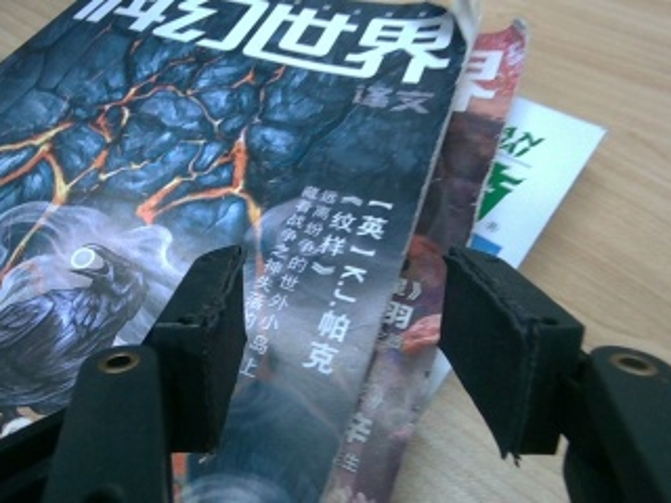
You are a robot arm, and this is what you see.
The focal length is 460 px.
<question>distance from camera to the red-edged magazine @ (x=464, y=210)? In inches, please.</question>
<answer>5.9 inches</answer>
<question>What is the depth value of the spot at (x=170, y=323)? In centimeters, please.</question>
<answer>6.9 centimeters</answer>
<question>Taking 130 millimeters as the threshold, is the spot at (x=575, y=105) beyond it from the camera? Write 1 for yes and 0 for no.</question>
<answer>1</answer>
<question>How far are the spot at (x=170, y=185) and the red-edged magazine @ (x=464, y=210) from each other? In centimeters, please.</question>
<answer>9.6 centimeters</answer>
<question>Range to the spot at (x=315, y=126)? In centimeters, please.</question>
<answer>16.1 centimeters</answer>
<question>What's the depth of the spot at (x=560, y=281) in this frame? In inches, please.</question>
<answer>6.6 inches</answer>
